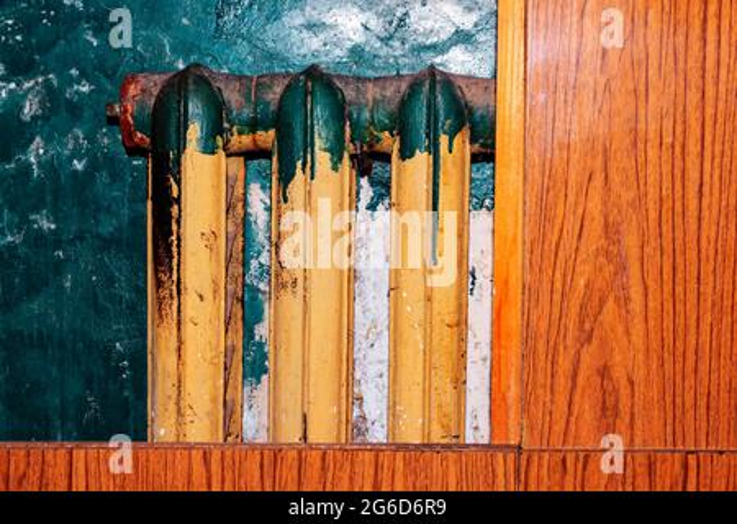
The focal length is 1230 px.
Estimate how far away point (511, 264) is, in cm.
88.9
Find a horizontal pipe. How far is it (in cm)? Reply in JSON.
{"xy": [264, 105], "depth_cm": 111.4}
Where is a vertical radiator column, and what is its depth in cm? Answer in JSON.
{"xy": [428, 264], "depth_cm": 109.8}
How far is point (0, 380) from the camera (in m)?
1.255
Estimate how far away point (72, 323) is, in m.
1.250
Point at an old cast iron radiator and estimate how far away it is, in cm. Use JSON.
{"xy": [315, 272], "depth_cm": 109.3}
